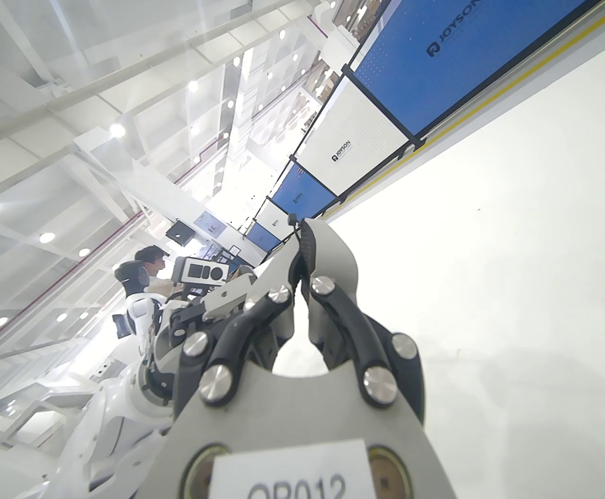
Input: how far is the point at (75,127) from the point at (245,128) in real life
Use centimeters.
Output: approx 360 centimeters
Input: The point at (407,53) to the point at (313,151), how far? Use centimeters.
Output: Estimated: 143 centimeters.
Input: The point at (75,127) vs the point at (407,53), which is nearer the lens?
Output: The point at (407,53).
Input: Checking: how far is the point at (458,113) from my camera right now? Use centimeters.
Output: It's about 192 centimeters away.
